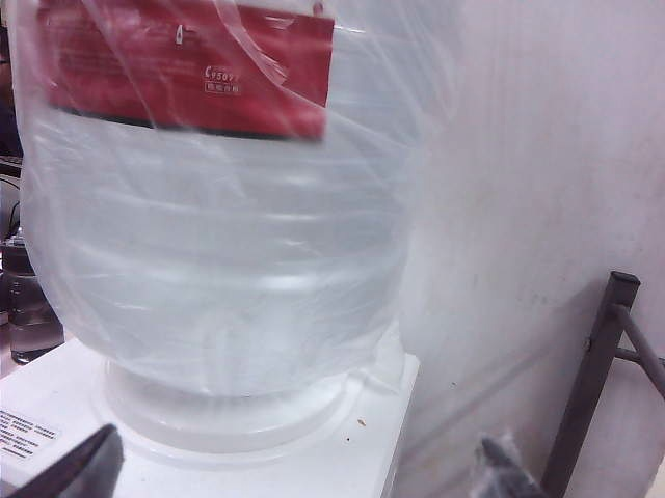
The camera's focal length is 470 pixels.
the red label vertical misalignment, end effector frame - up by 4.1 cm
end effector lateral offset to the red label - left by 4.7 cm
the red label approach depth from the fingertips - 15.5 cm
